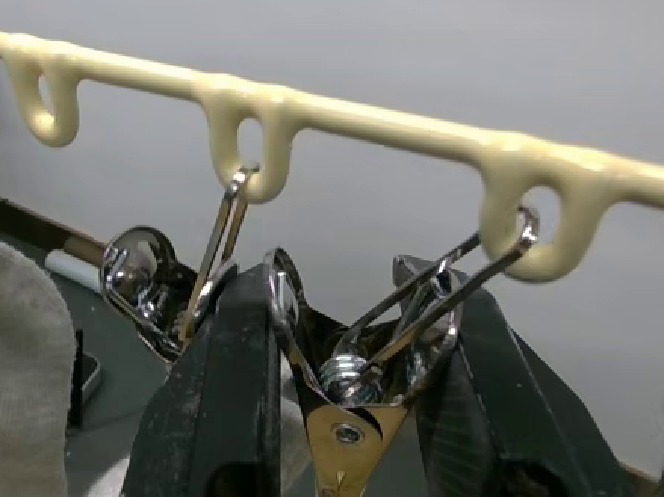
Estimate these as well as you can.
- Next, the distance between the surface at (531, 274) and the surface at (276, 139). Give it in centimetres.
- around 4.0cm
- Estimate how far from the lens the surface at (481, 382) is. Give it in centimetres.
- around 7.1cm
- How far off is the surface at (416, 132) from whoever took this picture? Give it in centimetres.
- around 7.7cm
